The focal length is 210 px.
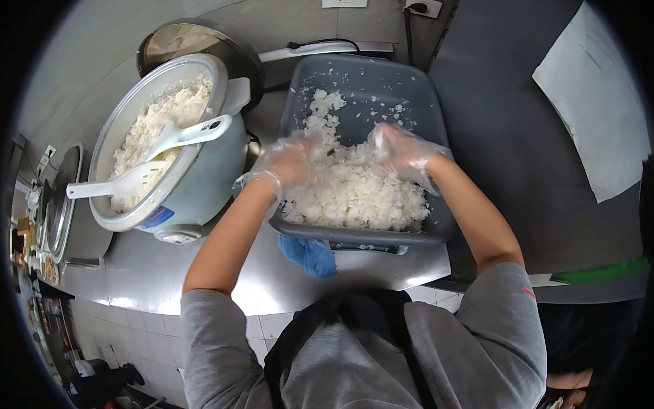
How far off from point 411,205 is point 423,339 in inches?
12.36

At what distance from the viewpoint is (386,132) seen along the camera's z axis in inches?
13.78

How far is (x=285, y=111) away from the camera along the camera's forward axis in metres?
0.43

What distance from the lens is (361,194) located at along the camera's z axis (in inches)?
17.35

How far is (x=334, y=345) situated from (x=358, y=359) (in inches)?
1.49

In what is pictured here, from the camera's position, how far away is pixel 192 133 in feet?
0.81

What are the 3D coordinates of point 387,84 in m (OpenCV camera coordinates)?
(0.182, -0.365, 0.557)

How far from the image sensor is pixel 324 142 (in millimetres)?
542

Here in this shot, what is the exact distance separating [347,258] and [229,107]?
413mm

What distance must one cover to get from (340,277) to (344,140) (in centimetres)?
35.3

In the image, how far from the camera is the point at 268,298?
0.47 metres

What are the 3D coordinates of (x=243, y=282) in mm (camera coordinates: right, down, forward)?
(-210, 194, 481)

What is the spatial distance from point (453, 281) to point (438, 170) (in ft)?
1.50

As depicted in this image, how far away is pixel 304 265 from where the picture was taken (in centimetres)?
44.8

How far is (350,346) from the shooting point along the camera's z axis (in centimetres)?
21.6

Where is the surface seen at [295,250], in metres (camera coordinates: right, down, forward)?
(-0.067, 0.100, 0.451)

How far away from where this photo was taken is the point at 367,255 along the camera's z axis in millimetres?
488
